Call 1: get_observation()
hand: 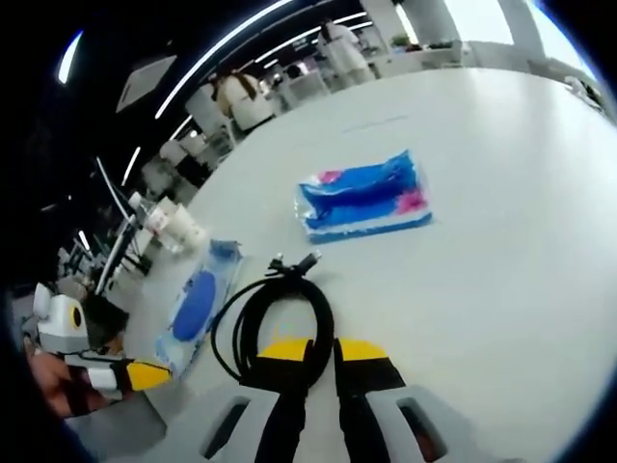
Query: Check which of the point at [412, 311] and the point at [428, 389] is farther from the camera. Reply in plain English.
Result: Comparing how far the point at [412, 311] and the point at [428, 389] are from the camera, the farther is the point at [412, 311].
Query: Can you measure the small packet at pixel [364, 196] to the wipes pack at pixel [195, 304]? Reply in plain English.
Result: The direct distance between the small packet at pixel [364, 196] and the wipes pack at pixel [195, 304] works out to 0.248 metres.
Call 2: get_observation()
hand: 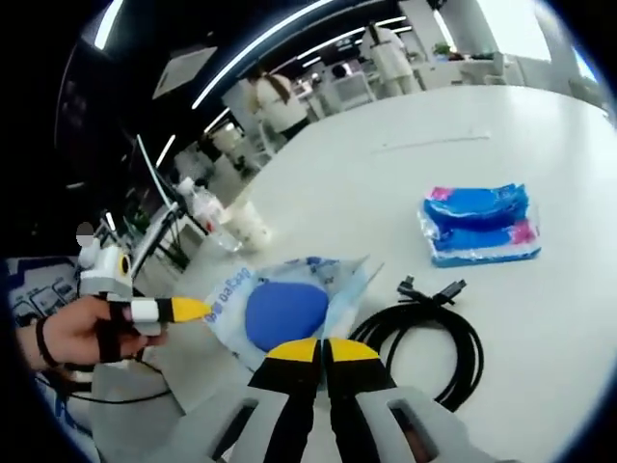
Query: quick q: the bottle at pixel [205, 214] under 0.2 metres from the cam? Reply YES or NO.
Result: NO.
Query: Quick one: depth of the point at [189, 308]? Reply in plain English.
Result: From the viewpoint of this photo, the point at [189, 308] is 0.180 metres away.
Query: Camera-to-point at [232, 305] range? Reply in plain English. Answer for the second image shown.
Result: Seen from the camera, the point at [232, 305] lies at a depth of 0.219 metres.
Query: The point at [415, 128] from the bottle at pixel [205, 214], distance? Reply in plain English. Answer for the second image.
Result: Measured point to point, the point at [415, 128] and the bottle at pixel [205, 214] are 0.490 metres apart.
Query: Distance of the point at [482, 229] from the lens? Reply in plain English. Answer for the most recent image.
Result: Along the camera's viewing axis, the point at [482, 229] is 0.159 metres out.
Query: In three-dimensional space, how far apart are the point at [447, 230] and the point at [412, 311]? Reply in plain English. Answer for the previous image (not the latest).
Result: The segment joining the point at [447, 230] and the point at [412, 311] has a length of 0.075 metres.
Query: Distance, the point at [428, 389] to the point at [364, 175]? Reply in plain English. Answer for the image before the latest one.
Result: distance from the point at [428, 389] to the point at [364, 175] is roughly 0.226 metres
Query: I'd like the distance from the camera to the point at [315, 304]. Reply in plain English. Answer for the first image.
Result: The camera is separated from the point at [315, 304] by 0.150 metres.
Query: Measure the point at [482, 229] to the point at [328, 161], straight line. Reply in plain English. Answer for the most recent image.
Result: Measured in 3D, the distance from the point at [482, 229] to the point at [328, 161] is 0.391 metres.
